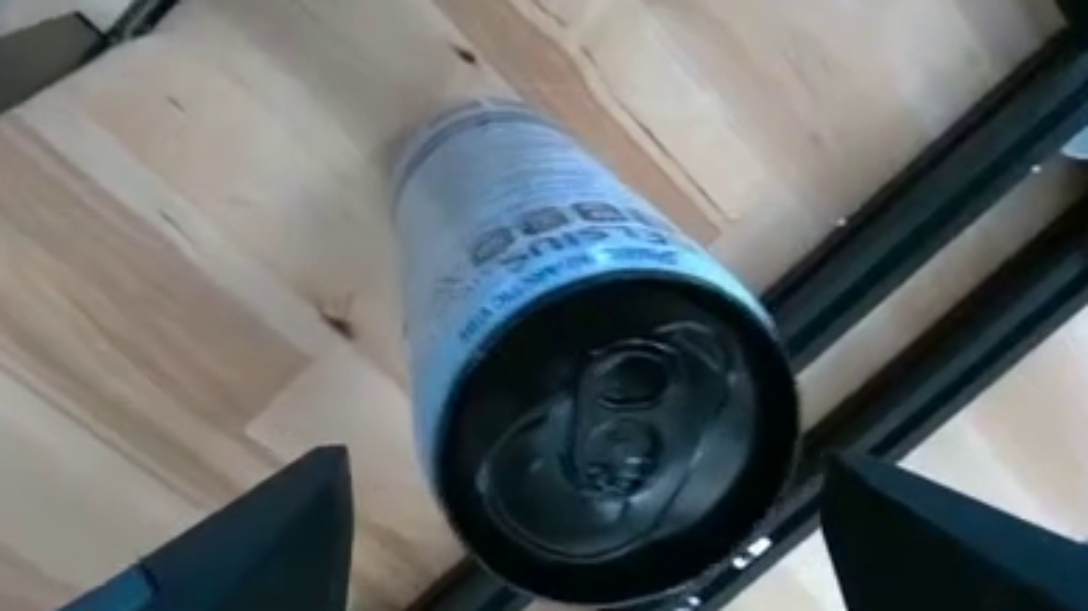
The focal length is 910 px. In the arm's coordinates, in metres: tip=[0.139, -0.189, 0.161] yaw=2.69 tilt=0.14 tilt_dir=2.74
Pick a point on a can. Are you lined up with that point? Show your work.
Can: at (598, 361)
Where the gripper would land: (577, 410)
Offset right in the image ~ 0.002 m
Offset up in the image ~ 0.007 m
Image right, in the arm's axes = (cos(yaw), sin(yaw)) = (cos(2.69), sin(2.69)) = (-0.900, 0.436)
Image up, in the arm's axes = (-sin(yaw), cos(yaw)) = (-0.436, -0.900)
Move = offset right * image right + offset up * image up = 0.002 * (-0.900, 0.436) + 0.007 * (-0.436, -0.900) = (-0.005, -0.005) m
Target = tip + move = (0.139, -0.189) + (-0.005, -0.005) = (0.134, -0.194) m
Length of the move = sqrt((-0.005)**2 + (-0.005)**2) = 0.007 m
Lined up (within 0.02 m)? 0.007 < 0.02, so yes
